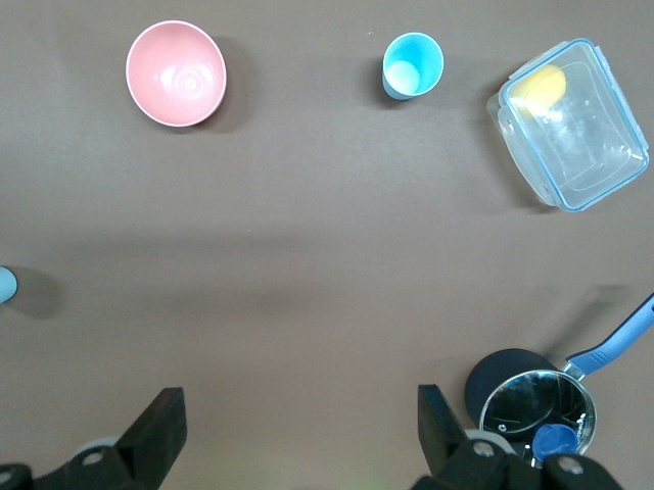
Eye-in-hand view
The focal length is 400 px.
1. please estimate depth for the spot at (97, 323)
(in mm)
Somewhere near 645 millimetres.
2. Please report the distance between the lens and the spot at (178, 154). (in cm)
I'd say 59.7 centimetres.
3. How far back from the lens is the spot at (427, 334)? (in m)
The spot at (427, 334) sits about 0.644 metres away.
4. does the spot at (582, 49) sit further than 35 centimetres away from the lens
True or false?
true
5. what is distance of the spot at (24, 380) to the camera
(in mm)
Estimated at 663 millimetres.
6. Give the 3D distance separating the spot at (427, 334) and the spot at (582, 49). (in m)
Roughly 0.463 metres in a straight line.
